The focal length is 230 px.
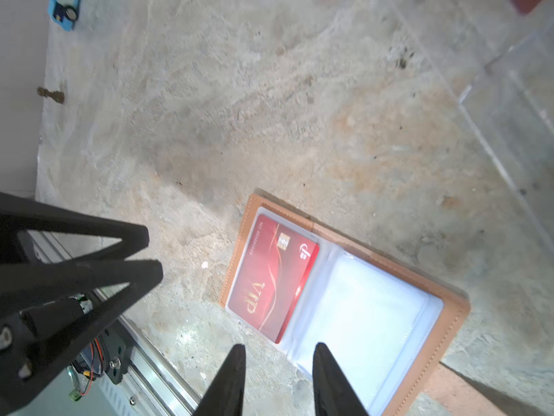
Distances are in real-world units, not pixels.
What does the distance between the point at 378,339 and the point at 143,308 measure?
27.0cm

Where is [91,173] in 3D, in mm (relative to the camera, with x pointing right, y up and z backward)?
(-263, 45, -334)

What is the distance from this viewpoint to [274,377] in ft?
0.64

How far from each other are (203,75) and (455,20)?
0.19 meters

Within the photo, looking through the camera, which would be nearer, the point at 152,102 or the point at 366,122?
the point at 366,122

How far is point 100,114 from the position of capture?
318mm

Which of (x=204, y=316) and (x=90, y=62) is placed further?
(x=90, y=62)

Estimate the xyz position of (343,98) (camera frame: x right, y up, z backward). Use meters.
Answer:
(0.046, 0.070, -0.166)

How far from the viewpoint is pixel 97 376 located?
0.30 meters

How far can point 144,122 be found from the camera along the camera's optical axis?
27.3 cm

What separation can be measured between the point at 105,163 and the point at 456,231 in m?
0.39

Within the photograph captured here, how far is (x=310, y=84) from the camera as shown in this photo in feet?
0.58

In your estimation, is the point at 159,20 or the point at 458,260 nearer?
the point at 458,260

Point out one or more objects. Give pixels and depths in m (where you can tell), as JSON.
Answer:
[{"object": "clear acrylic stand", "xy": [530, 107]}, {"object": "red credit card", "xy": [270, 277], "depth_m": 0.193}]

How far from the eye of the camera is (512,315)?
12.4cm

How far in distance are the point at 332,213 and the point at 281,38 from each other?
133 millimetres

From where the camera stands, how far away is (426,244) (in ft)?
0.47

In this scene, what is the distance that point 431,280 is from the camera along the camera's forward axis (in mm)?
141
